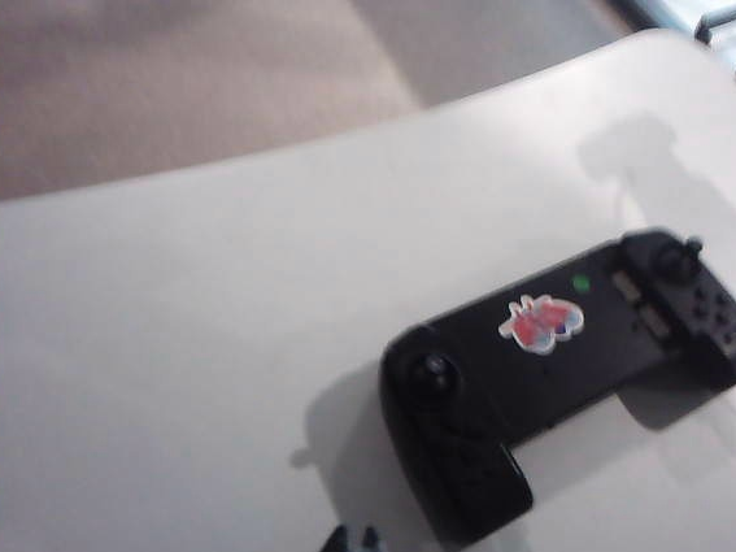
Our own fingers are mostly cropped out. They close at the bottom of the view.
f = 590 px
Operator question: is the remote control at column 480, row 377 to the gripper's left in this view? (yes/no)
no
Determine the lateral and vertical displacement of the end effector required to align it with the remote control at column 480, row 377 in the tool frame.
right 4.5 centimeters, then down 10.3 centimeters
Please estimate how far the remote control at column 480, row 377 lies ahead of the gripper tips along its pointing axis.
approx. 19.4 centimeters
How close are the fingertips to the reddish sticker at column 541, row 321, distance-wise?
approx. 25.9 centimeters
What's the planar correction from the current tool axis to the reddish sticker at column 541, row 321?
right 8.3 centimeters, then down 8.8 centimeters
